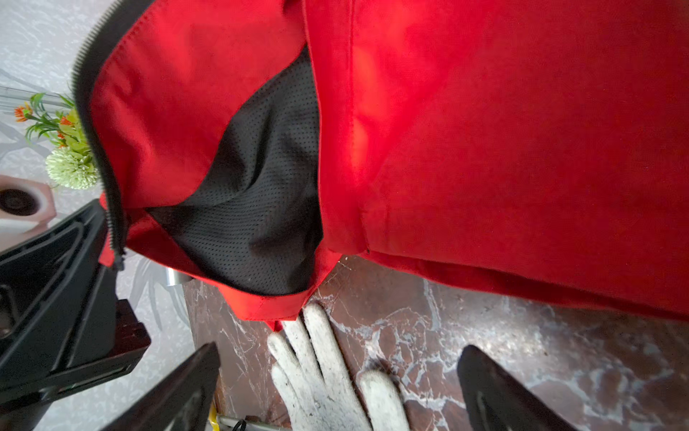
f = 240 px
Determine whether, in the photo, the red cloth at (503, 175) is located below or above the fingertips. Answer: Above.
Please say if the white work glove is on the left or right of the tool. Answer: Left.
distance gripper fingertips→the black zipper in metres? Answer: 0.151 meters.
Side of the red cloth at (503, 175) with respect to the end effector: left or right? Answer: Right.
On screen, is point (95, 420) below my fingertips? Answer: Yes.
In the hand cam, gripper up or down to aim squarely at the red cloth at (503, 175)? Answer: Up.
